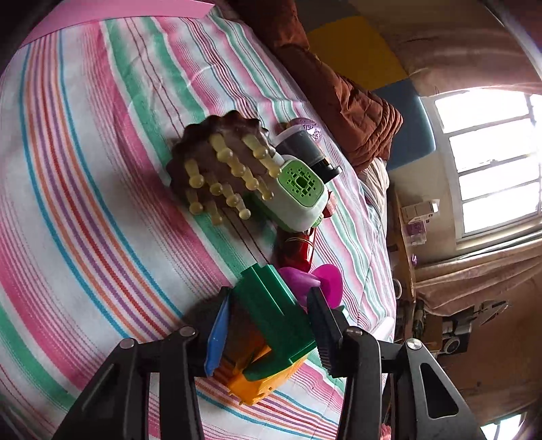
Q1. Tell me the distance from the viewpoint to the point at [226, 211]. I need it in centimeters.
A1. 15 cm

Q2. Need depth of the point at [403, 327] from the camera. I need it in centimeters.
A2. 129 cm

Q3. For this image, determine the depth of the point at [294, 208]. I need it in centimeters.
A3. 15 cm

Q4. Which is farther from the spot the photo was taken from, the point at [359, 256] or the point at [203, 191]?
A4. the point at [359, 256]

